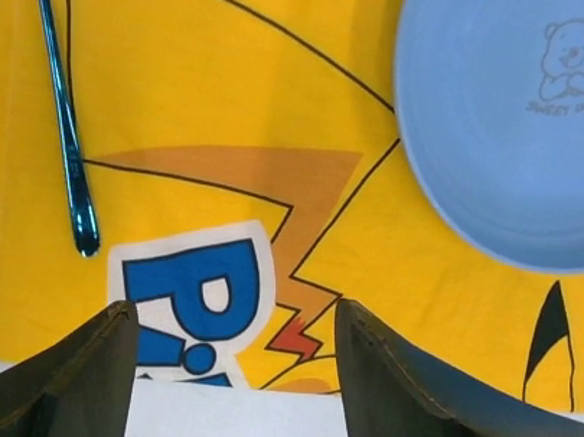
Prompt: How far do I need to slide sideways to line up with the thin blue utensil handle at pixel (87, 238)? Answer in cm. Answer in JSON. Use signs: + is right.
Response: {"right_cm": -6.8}

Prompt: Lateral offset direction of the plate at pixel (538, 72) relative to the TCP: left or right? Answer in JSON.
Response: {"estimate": "right"}

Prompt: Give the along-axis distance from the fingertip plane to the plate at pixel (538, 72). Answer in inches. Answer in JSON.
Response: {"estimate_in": 6.1}

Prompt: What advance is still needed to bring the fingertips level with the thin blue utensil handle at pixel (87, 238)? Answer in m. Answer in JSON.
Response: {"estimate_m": 0.088}

